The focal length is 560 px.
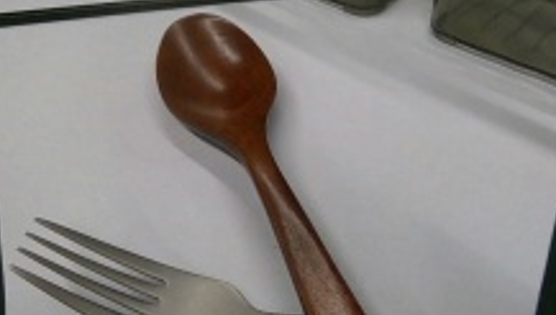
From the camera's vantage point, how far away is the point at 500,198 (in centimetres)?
17.0

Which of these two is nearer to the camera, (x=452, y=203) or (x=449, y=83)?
(x=452, y=203)

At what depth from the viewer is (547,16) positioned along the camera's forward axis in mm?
194

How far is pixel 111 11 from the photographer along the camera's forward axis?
0.258 meters

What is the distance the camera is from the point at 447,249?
160 millimetres

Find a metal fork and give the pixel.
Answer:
(183,311)

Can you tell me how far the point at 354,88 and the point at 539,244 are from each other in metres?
0.082

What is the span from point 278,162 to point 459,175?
0.056m

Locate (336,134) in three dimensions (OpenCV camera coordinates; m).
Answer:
(0.019, -0.008, 0.193)

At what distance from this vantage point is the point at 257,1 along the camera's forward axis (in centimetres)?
25.3

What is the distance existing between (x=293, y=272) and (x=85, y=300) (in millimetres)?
60

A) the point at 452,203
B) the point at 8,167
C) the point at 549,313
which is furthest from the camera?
the point at 8,167

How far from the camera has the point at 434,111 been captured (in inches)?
7.77

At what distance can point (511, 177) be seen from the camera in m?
0.175

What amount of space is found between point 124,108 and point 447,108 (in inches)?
4.59

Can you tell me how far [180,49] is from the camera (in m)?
0.200

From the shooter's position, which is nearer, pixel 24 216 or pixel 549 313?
pixel 549 313

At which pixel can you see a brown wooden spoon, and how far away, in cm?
[221, 80], 18.9 cm

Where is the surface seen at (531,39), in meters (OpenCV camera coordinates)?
(0.085, -0.040, 0.202)
